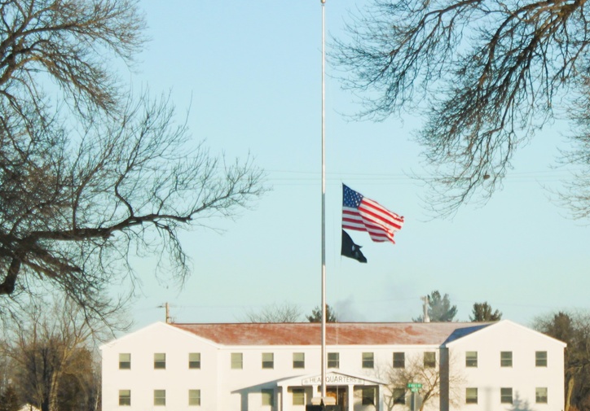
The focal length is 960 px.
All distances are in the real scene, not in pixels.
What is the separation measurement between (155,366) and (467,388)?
21374 mm

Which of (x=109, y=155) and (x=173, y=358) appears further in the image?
(x=173, y=358)

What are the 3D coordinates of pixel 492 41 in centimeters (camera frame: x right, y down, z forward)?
(238, -197, 1150)

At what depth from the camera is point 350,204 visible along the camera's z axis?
3803 cm

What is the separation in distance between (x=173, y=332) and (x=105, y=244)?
48.8 m

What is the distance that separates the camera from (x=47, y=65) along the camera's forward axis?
19550 mm

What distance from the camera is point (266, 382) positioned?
216 ft

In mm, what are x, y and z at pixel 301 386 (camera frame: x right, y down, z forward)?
(471, 12280, 64700)

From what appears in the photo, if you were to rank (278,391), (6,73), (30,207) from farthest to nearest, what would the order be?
(278,391), (6,73), (30,207)

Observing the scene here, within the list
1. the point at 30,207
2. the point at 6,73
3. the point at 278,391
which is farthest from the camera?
the point at 278,391

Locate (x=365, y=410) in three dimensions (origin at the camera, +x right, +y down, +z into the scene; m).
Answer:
(4.81, 14.02, 64.95)

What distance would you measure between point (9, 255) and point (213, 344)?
50.3m

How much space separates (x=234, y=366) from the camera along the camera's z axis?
217 ft

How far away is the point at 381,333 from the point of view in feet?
227

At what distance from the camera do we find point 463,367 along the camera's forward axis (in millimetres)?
64741

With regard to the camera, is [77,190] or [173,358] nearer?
[77,190]

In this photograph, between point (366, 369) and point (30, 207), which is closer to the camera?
point (30, 207)

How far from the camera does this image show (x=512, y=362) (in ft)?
213

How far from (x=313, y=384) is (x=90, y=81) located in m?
44.9

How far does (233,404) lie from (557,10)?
2253 inches

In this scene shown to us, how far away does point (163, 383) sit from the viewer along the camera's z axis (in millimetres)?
65403

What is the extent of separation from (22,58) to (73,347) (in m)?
53.7

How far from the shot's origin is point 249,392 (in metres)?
65.7
